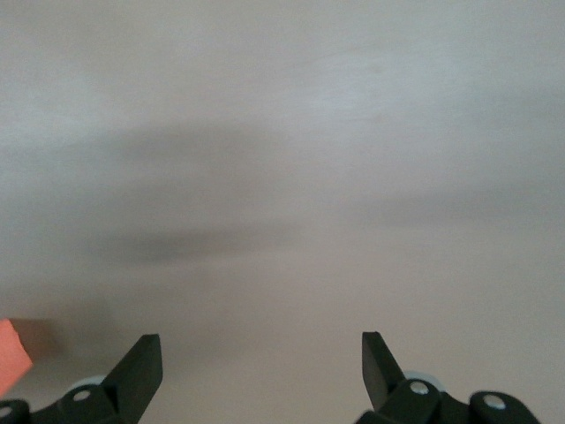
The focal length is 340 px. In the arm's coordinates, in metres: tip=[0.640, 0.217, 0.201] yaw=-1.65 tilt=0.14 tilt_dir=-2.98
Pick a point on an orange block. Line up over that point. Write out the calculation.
Orange block: pixel (14, 358)
Going straight down, the gripper lands at: (265, 219)
Offset right in the picture ~ -0.289 m
Offset up in the picture ~ -0.155 m
Picture right, in the arm's axes = (cos(yaw), sin(yaw)) = (cos(-1.65), sin(-1.65)) = (-0.079, -0.997)
Picture up, in the arm's axes = (-sin(yaw), cos(yaw)) = (0.997, -0.079)
Move = offset right * picture right + offset up * picture up = -0.289 * (-0.079, -0.997) + (-0.155) * (0.997, -0.079) = (-0.132, 0.300) m
New position = tip + move = (0.640, 0.217) + (-0.132, 0.300) = (0.508, 0.517) m
Distance to move = sqrt((-0.132)**2 + 0.300**2) = 0.328 m
Lined up to begin with (within 0.02 m)? 0.328 >= 0.02, so no
